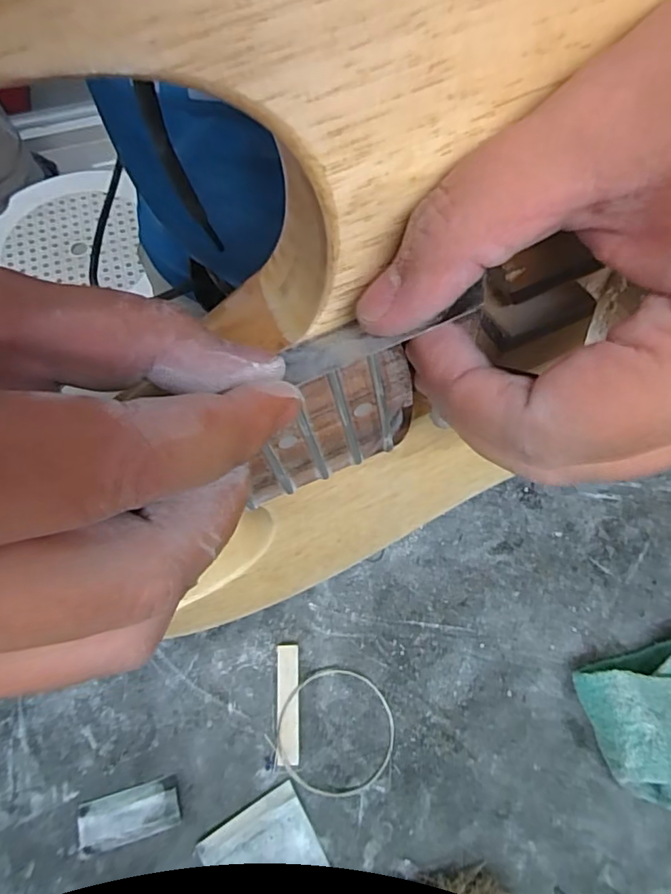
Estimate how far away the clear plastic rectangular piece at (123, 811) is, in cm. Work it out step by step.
Endpoints: (77, 834), (180, 799)
Real size ≈ 5.0 cm
Apparent size = sqrt((180 - 77)^2 + (834 - 799)^2) = 109 px
Focal length ≈ 540 px
Distance from the camera = focal length * real size / apparent size = 540 * 5.0 / 109 = 24.8 cm
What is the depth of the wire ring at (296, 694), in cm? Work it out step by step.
Endpoints: (333, 667), (333, 799)
Real size ≈ 6.3 cm
Apparent size = 799 - 667 = 132 px
Distance from the camera = focal length * real size / apparent size = 540 * 6.3 / 132 = 25.8 cm
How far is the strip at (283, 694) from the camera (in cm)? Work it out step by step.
Endpoints: (288, 644), (288, 764)
Real size ≈ 5.8 cm
Apparent size = 764 - 644 = 120 px
Distance from the camera = focal length * real size / apparent size = 540 * 5.8 / 120 = 26.1 cm
